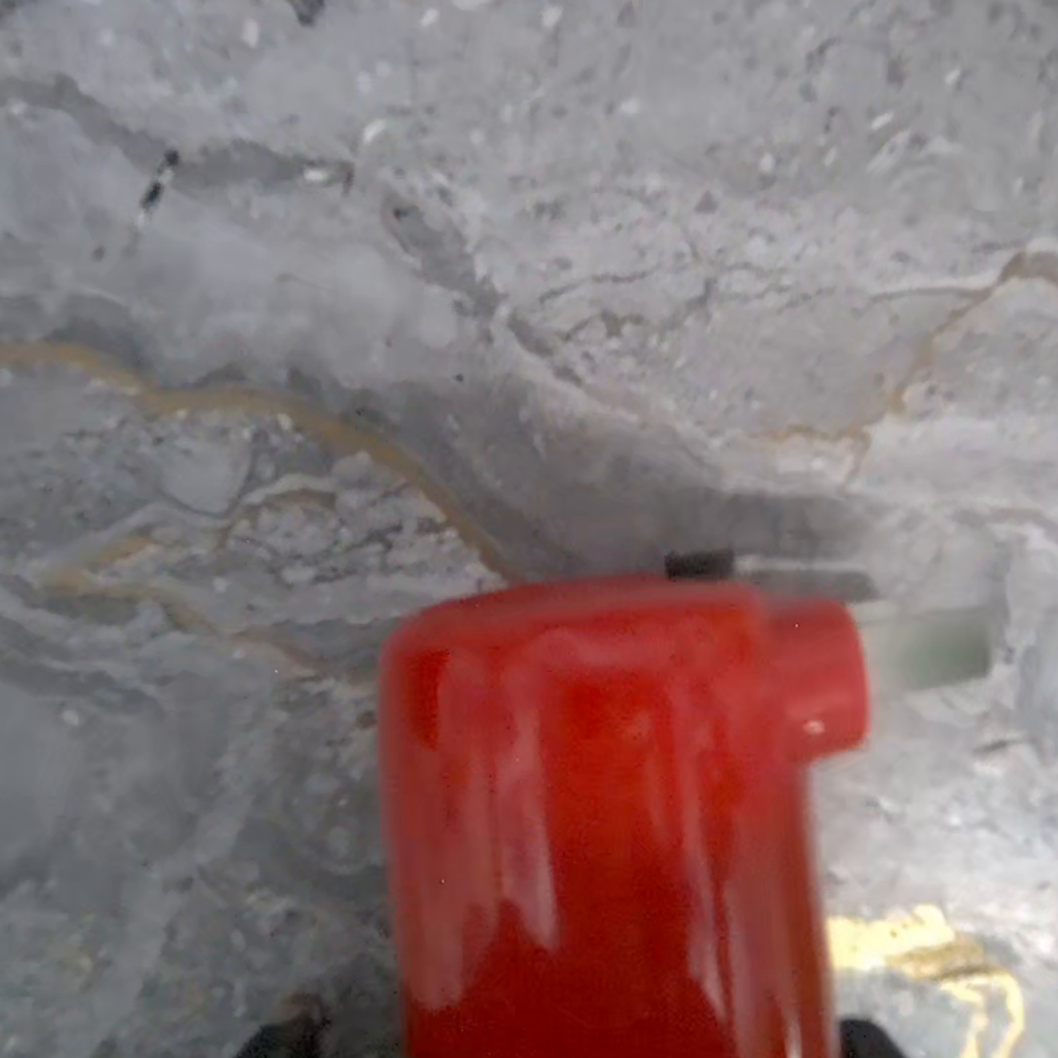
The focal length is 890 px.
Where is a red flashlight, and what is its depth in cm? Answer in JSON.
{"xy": [598, 868], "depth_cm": 6.6}
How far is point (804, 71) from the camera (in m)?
0.090
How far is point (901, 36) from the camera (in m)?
0.090
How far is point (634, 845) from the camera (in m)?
0.066
